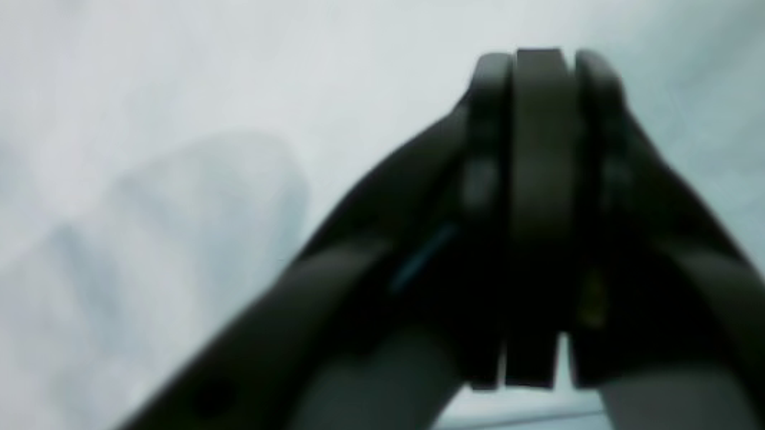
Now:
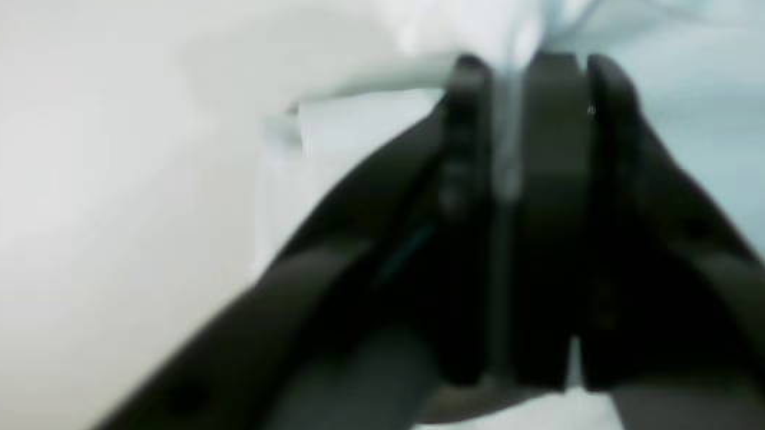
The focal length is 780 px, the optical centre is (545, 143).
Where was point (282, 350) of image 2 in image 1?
on the gripper
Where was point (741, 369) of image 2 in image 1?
on the gripper
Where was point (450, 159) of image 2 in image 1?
on the gripper
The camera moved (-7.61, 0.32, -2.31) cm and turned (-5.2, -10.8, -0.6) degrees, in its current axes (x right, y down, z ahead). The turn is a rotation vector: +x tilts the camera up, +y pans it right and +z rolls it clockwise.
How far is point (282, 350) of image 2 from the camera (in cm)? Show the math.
In image 1: it moves with the camera, so can't triangulate
Depth ≈ 6.7 cm
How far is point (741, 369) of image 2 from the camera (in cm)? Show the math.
In image 1: it moves with the camera, so can't triangulate
Depth ≈ 6.8 cm
